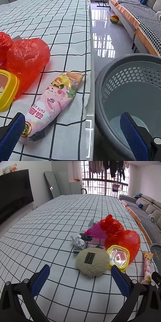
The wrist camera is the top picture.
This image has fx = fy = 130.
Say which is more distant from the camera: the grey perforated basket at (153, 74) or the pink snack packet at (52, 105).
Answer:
the grey perforated basket
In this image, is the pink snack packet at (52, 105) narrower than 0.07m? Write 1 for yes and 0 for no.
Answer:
1
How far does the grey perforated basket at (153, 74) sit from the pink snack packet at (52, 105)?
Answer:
11.6in
